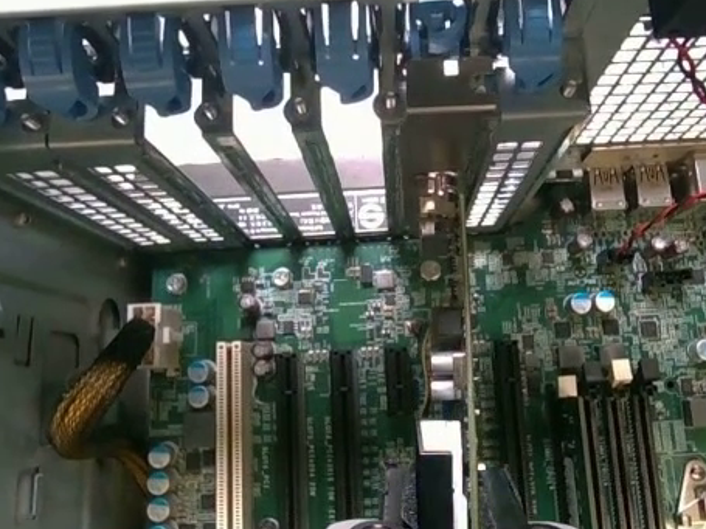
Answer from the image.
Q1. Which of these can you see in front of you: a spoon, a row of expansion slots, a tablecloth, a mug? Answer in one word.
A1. Slots

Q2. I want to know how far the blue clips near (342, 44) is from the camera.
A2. 125mm

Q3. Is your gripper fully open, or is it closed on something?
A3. Closed on something

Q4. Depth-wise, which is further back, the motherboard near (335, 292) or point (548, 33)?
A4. The motherboard near (335, 292)

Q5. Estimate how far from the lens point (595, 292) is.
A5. 232mm

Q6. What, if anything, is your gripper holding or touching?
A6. It is holding an upright circuit board, seen nearly edge-on.

